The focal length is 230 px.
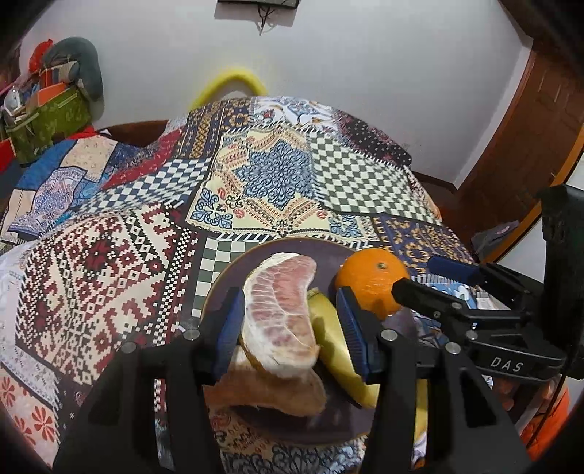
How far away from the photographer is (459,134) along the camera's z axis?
4.527ft

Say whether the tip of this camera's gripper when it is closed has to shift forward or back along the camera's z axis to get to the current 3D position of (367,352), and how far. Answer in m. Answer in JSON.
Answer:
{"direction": "back", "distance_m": 0.060}

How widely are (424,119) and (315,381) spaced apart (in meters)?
1.790

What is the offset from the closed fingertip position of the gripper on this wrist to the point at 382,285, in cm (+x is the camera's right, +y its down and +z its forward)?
(7.3, 0.6, 3.8)

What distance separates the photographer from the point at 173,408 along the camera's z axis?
4.1 cm

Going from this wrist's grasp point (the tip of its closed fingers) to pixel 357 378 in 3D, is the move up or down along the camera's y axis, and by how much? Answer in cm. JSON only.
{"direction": "down", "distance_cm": 6.7}

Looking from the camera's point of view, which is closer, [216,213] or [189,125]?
[216,213]

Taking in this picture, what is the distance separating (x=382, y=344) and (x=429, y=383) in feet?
0.093

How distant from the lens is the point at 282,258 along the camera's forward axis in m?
0.193

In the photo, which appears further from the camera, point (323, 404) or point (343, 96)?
point (343, 96)

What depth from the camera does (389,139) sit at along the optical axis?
0.533 meters

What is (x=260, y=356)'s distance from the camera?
116 mm

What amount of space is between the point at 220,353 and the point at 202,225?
191mm

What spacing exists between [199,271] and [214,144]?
0.271m

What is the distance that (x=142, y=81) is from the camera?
845 millimetres

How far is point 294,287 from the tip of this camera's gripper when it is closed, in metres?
0.034

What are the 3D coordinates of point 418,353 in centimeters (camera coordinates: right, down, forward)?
(4.7, 4.5, 6.6)

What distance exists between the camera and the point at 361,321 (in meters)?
0.086

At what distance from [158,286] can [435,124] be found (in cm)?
191.1

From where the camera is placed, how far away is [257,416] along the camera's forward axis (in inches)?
4.54

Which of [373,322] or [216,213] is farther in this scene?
[216,213]

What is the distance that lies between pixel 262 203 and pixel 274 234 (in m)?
0.055

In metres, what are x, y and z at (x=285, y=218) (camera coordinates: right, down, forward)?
(-0.009, -0.020, 0.277)

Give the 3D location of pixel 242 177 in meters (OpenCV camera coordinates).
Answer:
(-0.075, -0.085, 0.319)

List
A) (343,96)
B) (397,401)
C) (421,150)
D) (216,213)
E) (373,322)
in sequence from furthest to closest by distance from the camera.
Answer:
1. (421,150)
2. (343,96)
3. (216,213)
4. (373,322)
5. (397,401)

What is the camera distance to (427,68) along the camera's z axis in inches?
37.97

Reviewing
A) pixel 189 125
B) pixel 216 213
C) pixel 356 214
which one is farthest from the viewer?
pixel 189 125
